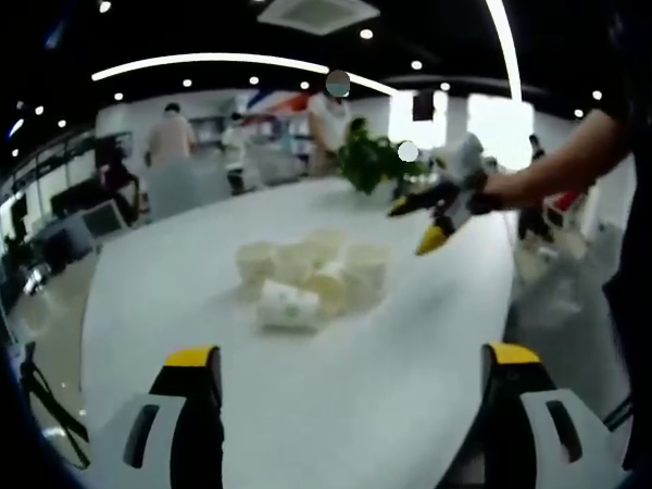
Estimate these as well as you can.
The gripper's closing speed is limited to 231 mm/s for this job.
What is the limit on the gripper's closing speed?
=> 231 mm/s
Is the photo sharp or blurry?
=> The photo is blurry, with soft edges on most things in the room.
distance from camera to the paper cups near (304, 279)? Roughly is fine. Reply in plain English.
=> Somewhere near 35 cm.
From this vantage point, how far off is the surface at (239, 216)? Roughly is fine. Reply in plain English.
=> I'd say 85 cm.
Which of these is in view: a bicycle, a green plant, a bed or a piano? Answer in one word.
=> Plant
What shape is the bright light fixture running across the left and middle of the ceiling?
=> It is a long, thin strip that looks curved in this view.
